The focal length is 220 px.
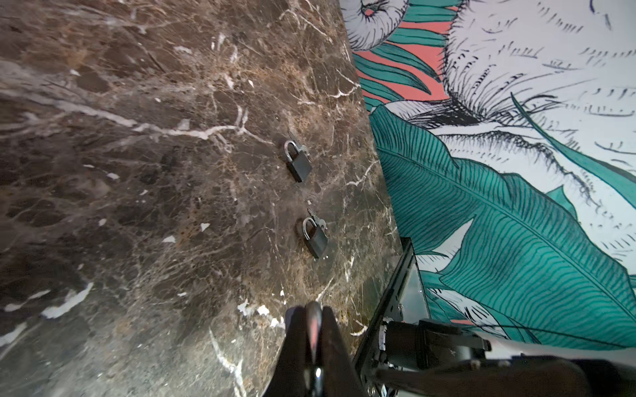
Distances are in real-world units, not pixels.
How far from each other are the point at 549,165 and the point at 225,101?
60.9 cm

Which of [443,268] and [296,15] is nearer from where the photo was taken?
[296,15]

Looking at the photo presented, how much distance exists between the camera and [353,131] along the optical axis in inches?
18.37

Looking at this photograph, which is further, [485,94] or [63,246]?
[485,94]

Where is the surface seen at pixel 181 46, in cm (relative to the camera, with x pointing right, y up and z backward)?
(-11.8, 12.3, -20.3)

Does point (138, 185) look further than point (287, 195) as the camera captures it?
No

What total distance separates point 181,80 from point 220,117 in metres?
0.042

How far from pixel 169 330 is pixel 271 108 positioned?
9.16 inches

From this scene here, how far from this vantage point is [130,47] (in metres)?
0.170

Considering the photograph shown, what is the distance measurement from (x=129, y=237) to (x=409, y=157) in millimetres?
595

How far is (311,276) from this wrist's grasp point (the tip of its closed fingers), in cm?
20.3

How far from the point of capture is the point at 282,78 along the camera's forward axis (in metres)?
0.310

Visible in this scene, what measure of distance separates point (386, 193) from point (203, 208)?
0.457m

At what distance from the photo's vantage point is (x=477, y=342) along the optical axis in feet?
0.983

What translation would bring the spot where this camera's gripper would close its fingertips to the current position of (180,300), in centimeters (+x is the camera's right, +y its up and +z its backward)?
(-9.8, -2.6, -7.5)

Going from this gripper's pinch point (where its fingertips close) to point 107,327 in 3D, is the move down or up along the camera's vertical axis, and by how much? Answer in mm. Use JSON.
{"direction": "down", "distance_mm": 27}

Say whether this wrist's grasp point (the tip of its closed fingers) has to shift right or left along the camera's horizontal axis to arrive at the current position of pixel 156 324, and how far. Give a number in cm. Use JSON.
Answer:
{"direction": "left", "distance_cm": 10.7}

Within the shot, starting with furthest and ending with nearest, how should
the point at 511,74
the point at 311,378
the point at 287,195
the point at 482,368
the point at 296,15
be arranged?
the point at 511,74 → the point at 296,15 → the point at 287,195 → the point at 482,368 → the point at 311,378

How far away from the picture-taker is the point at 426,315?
0.637 meters

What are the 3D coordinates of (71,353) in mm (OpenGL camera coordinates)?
(-133, -85, -123)

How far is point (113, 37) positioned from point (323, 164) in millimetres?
261

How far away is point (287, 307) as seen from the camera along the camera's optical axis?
249mm

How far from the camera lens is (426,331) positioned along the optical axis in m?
0.335

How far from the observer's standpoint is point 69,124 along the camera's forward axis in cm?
13.7

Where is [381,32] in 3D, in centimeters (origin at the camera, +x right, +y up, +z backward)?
(17.7, 37.1, -55.8)

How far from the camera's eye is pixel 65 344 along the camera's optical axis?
4.82 inches

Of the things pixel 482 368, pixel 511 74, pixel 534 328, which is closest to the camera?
pixel 482 368
